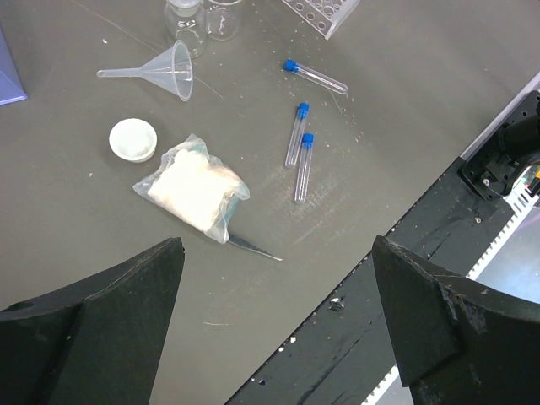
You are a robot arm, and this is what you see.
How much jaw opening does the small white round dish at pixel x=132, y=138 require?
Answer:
approx. 4.6 centimeters
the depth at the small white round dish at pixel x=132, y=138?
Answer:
approx. 34.2 centimeters
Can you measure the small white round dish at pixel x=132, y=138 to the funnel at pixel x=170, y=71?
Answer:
approx. 8.0 centimeters
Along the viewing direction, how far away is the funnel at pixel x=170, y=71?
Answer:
approx. 33.9 centimeters
